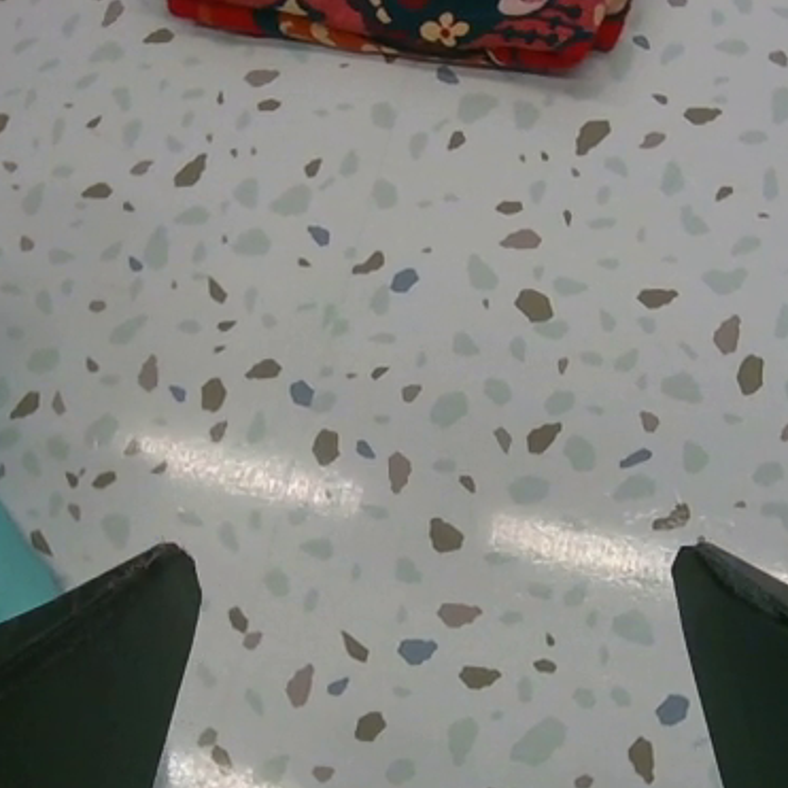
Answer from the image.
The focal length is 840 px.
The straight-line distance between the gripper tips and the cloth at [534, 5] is 0.377 m.
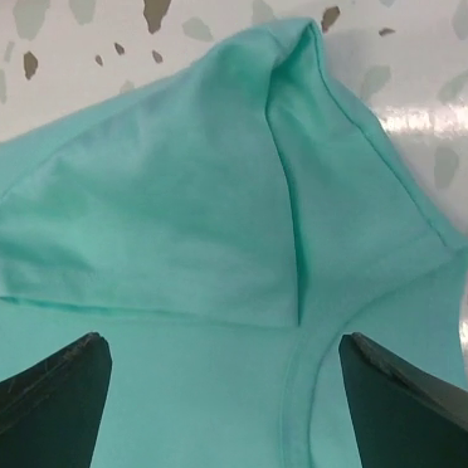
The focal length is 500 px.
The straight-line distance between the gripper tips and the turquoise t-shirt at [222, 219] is 0.089 m.
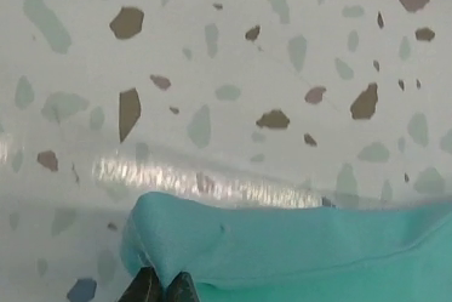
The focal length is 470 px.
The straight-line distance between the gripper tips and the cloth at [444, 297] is 0.196 m.
